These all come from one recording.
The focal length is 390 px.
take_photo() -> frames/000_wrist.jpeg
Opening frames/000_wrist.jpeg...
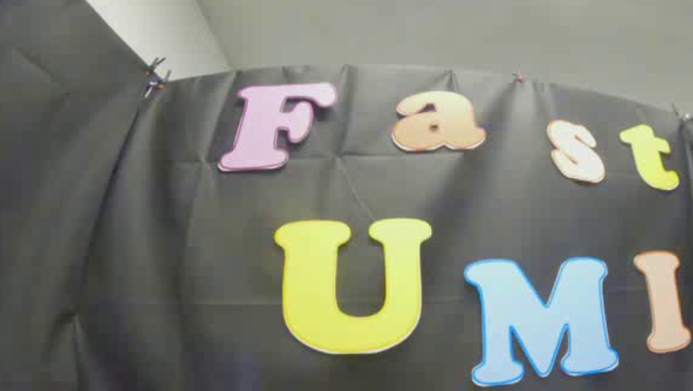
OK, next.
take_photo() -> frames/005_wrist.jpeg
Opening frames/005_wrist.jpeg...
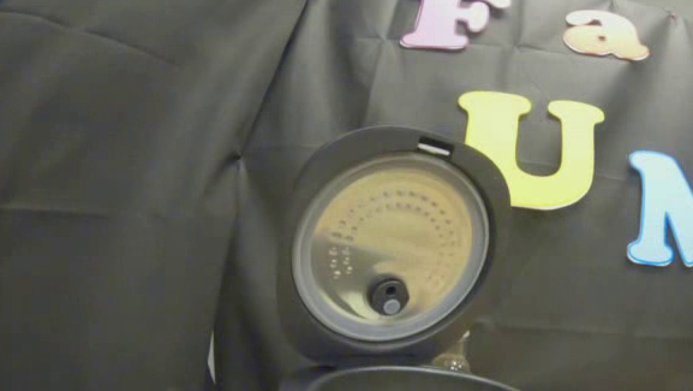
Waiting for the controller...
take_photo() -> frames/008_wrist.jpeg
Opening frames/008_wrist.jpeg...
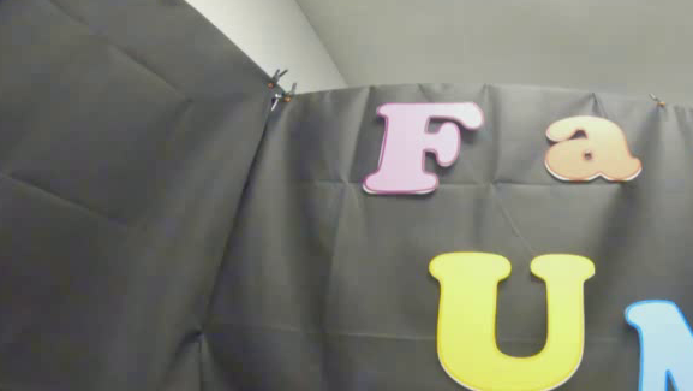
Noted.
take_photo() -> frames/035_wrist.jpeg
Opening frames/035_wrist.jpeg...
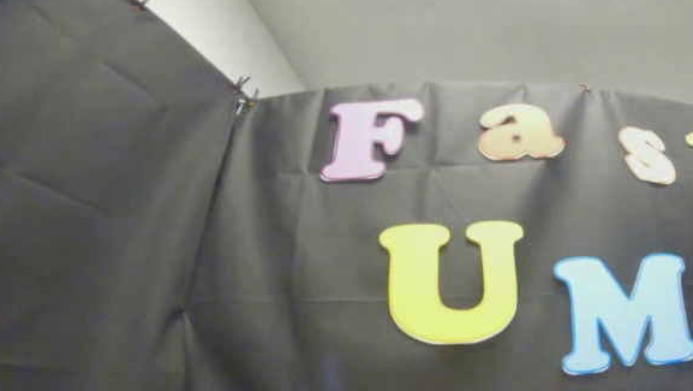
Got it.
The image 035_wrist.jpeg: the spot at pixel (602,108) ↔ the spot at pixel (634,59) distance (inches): 69.7
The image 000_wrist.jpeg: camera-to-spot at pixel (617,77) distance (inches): 88.6
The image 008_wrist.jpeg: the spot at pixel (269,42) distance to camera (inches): 88.0
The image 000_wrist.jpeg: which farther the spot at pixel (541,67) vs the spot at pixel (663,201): spot at pixel (541,67)
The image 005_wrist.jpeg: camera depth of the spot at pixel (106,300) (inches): 23.9
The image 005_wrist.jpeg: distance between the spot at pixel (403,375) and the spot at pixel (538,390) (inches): 21.3
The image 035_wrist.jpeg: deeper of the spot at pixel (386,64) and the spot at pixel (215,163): spot at pixel (386,64)
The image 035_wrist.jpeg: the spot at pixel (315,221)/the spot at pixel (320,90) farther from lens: spot at pixel (320,90)
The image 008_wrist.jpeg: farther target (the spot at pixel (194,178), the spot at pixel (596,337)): spot at pixel (194,178)
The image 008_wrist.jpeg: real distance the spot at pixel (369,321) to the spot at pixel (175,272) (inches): 18.5
